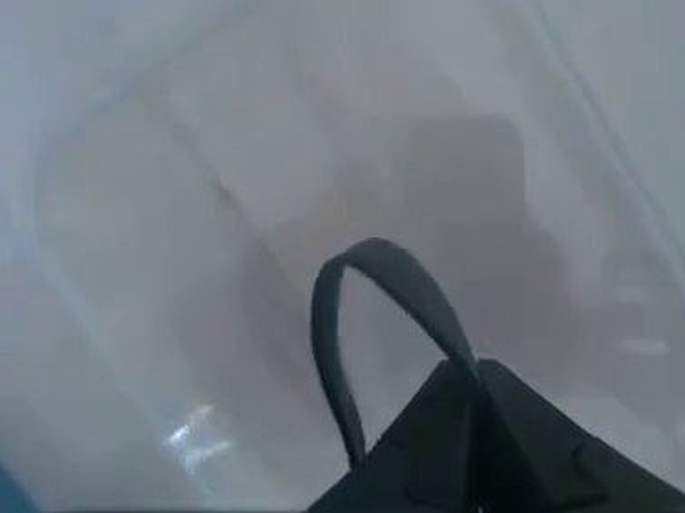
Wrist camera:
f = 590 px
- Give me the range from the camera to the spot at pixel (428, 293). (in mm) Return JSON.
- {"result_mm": 123}
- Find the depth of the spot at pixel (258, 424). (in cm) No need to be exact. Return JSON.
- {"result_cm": 14}
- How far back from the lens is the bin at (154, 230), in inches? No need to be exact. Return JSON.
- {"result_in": 5}
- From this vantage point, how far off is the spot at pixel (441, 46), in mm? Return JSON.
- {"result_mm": 115}
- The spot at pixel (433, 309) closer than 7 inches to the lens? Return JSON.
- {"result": true}
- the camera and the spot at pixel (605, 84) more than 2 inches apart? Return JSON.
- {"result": true}
